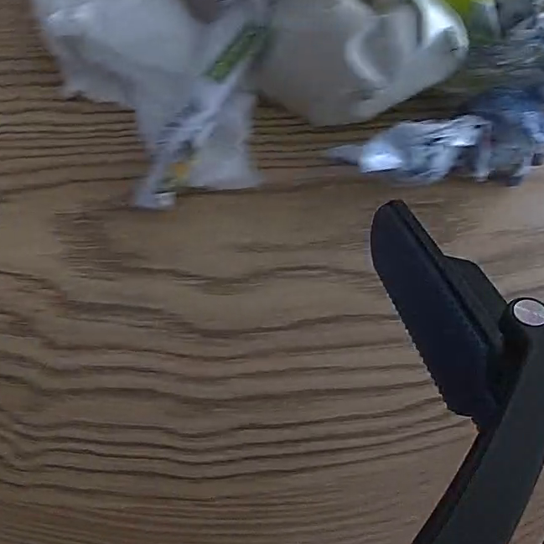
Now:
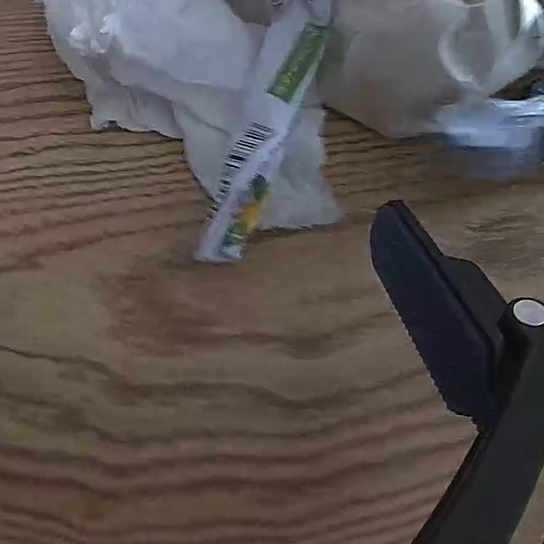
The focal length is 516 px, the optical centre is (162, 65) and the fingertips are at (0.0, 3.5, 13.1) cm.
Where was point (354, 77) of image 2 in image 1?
[280, 70]
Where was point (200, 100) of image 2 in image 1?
[152, 80]
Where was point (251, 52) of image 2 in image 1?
[195, 43]
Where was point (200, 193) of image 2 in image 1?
[145, 154]
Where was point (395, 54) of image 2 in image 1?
[312, 53]
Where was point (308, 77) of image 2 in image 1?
[241, 66]
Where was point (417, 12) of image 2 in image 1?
[330, 19]
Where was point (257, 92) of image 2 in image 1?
[196, 75]
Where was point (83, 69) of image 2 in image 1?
[59, 48]
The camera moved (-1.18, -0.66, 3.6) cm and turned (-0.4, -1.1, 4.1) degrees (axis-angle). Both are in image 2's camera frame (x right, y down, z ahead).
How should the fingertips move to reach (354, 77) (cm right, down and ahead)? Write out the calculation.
Match in image 1: (280, 70)
Lens distortion: too large to triangulate
Depth by eye ≈ 15.1 cm
Right of the camera ≈ 5.9 cm
Down from the camera ≈ 0.4 cm
From the fingertips = (right, down, depth) − fingertips = (5.9, 0.4, 15.1) − (0.0, 3.5, 13.1) = (5.9, -3.1, 2.0) cm
Between the fingers? no
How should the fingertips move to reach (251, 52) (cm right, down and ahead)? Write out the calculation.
Match in image 1: (195, 43)
Lens distortion: small
With the camera's turn undone = (195, 43) rotated by (0.4, 1.1, -4.1) degrees = (203, 37)
Shift in x = 203 − 251 = -48 px
Pixels from centre = 203 − 162 = 41 px
Depth = (focal length × move right − pixels from centre × move ahead) / shift = (516 × (-1.18) − 41 × 3.6) / (-48) = (-608.88 − 147.6) / (-48) = -756.48 / (-48) = 15.8 cm
Right of the camera = (x − centre x) × depth / focal length = (251 − 162) × 15.8 / 516 = 2.7 cm
Down from the camera = (y − centre y) × depth / focal length = (52 − 65) × 15.8 / 516 = -0.4 cm
From the fingertips = (right, down, depth) − fingertips = (2.7, -0.4, 15.8) − (0.0, 3.5, 13.1) = (2.7, -3.9, 2.7) cm
Between the fingers? no
